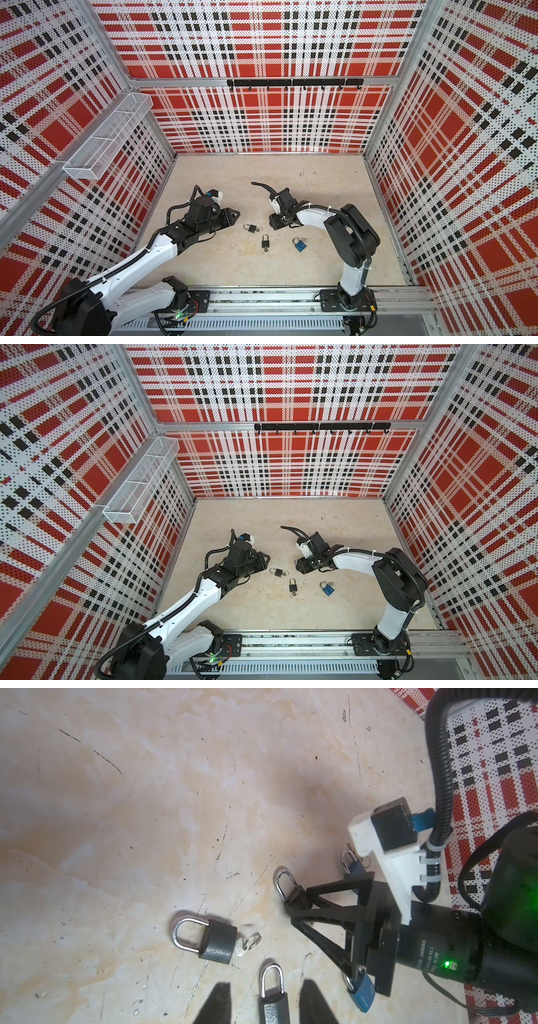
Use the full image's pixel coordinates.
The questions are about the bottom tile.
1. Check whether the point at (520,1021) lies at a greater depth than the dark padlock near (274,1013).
yes
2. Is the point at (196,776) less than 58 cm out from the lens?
yes
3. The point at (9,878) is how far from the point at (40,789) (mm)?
59 mm
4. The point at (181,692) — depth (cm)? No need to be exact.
25 cm
